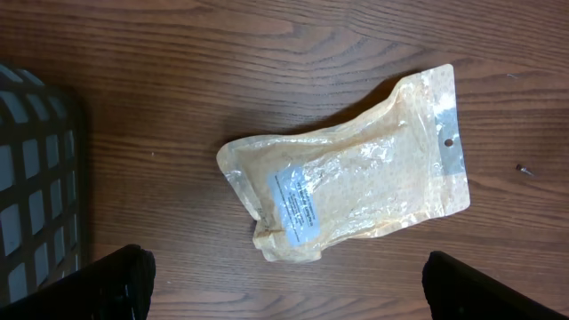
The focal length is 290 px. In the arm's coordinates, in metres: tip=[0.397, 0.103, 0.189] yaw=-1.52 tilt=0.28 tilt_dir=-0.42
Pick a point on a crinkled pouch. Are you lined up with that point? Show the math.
Crinkled pouch: pixel (354, 179)
Where the gripper would land: (260, 160)
Offset right in the image ≈ 0.086 m
Offset up in the image ≈ -0.018 m
Image right, in the arm's axes = (cos(yaw), sin(yaw)) = (cos(-1.52), sin(-1.52)) = (0.051, -0.999)
Image up, in the arm's axes = (-sin(yaw), cos(yaw)) = (0.999, 0.051)
Move = offset right · image right + offset up · image up = 0.086 · (0.051, -0.999) + (-0.018) · (0.999, 0.051) = (-0.014, -0.087) m
Goal = tip + move = (0.397, 0.103) + (-0.014, -0.087) = (0.383, 0.016) m
Distance to move = √((-0.014)² + (-0.087)²) = 0.088 m
Lined up (within 0.02 m)? 0.088 ≥ 0.02, so no
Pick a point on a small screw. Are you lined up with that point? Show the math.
Small screw: pixel (520, 168)
Where the gripper would land: (260, 160)
Offset right in the image ≈ 0.296 m
Offset up in the image ≈ -0.021 m
Image right, in the arm's axes = (cos(yaw), sin(yaw)) = (cos(-1.52), sin(-1.52)) = (0.051, -0.999)
Image up, in the arm's axes = (-sin(yaw), cos(yaw)) = (0.999, 0.051)
Move = offset right · image right + offset up · image up = 0.296 · (0.051, -0.999) + (-0.021) · (0.999, 0.051) = (-0.006, -0.297) m
Goal = tip + move = (0.397, 0.103) + (-0.006, -0.297) = (0.391, -0.194) m
Distance to move = √((-0.006)² + (-0.297)²) = 0.297 m
Lined up (within 0.02 m)? 0.297 ≥ 0.02, so no
